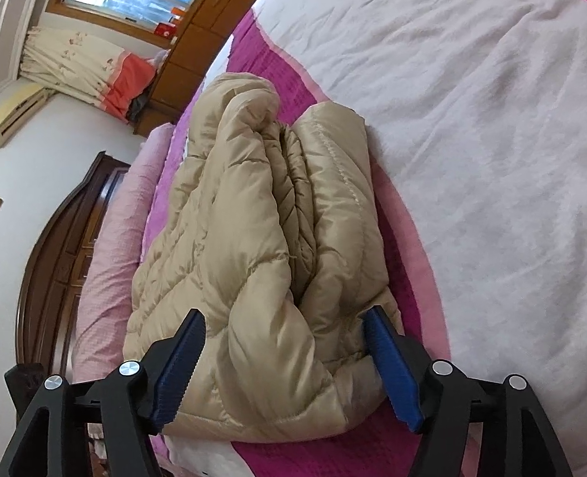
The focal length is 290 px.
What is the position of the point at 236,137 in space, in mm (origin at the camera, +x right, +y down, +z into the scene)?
(-30, -54, 142)

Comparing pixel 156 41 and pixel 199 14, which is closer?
pixel 199 14

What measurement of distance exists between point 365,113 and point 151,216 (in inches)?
44.40

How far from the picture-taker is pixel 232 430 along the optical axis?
125 mm

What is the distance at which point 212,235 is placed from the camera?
13.2cm

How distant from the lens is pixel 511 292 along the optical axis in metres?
0.083

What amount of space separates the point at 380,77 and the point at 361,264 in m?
0.156

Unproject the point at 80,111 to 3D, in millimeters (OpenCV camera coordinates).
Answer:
(-1932, -1178, 1860)

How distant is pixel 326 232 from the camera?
0.403ft

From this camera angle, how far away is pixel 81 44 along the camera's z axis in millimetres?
1528

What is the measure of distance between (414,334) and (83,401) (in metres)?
0.130

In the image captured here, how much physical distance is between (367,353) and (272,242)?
6.2 centimetres

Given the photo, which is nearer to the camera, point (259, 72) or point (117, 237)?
point (259, 72)

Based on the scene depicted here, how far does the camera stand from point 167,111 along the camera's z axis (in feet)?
6.922

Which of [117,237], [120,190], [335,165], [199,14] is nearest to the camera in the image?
[335,165]

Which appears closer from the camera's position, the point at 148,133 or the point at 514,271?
the point at 514,271

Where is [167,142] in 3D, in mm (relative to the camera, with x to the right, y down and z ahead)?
(-753, -583, 1519)

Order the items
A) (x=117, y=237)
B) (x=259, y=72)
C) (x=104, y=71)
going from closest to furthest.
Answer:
1. (x=259, y=72)
2. (x=117, y=237)
3. (x=104, y=71)

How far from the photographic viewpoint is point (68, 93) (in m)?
1.763

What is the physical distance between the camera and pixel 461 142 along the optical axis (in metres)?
0.121

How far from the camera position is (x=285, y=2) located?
1.670ft

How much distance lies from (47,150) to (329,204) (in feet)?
7.848

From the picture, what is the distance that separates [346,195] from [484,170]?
6.8 centimetres
